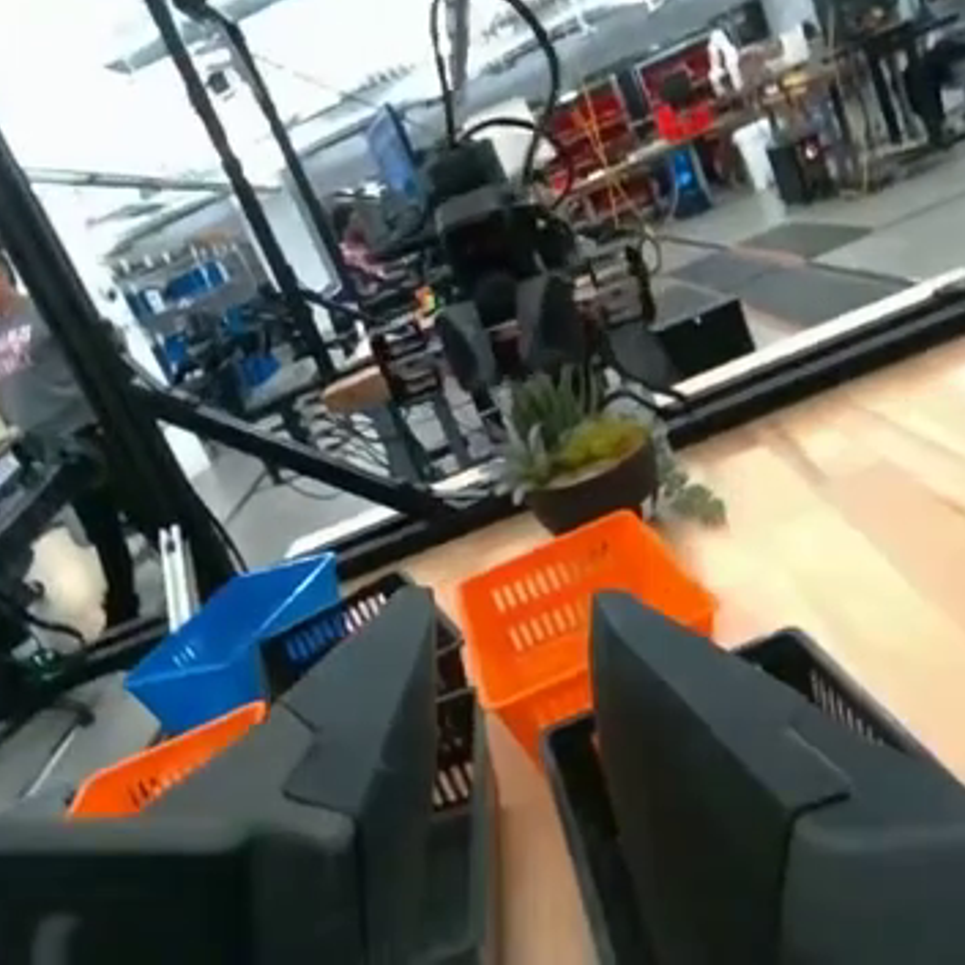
Is the gap between the fingertips and the orange basket near column 107, row 788 smaller than 35 centimeters? (yes/no)
=> No.
